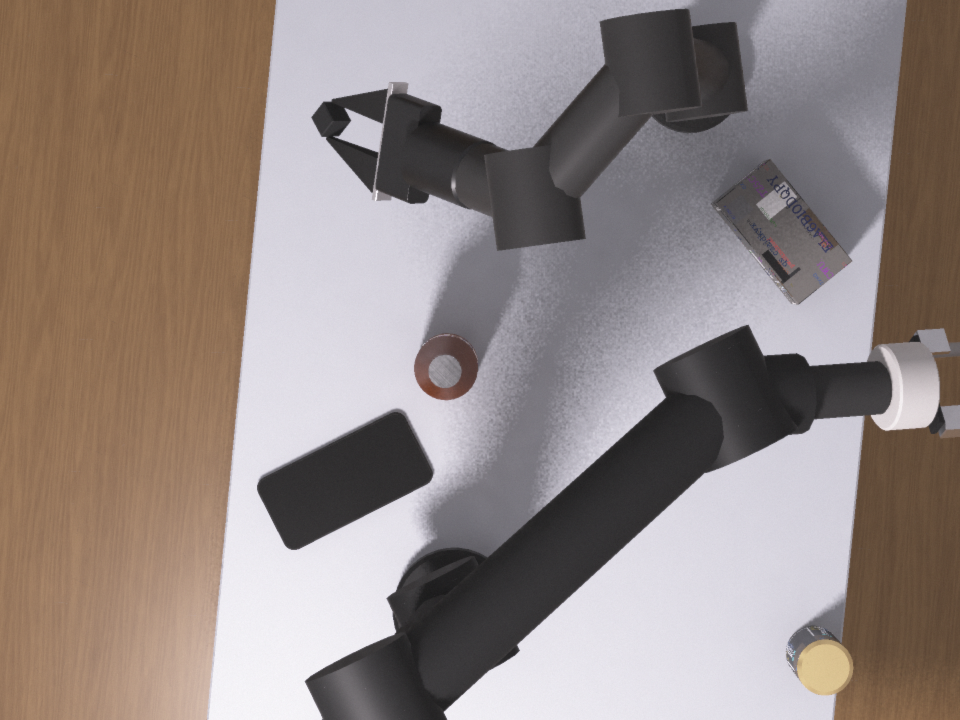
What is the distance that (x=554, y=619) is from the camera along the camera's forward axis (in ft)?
11.465

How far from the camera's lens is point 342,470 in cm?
348.2

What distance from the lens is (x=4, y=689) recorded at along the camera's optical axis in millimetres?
4192

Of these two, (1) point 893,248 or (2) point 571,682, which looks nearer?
(2) point 571,682

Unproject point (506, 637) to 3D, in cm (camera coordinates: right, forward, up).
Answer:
(2.2, 293.6, -22.8)

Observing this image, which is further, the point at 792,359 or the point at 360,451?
the point at 360,451

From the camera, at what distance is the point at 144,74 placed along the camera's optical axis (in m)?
4.171

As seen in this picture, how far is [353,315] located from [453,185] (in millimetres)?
450

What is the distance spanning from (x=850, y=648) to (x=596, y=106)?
1.372 m

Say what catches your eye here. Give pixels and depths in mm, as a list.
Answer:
- cube [330,119]: 3200 mm
- bottle [446,366]: 3256 mm

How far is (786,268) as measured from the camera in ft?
11.161

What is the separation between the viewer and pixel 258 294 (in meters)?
3.485

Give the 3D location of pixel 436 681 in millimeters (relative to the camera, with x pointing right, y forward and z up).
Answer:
(-35, 2901, -261)

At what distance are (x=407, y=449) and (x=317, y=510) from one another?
4.17 inches

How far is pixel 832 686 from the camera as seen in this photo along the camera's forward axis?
3.362m

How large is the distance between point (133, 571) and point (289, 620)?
727 mm

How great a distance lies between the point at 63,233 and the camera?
417.6 cm

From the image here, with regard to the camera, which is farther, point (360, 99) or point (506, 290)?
point (506, 290)
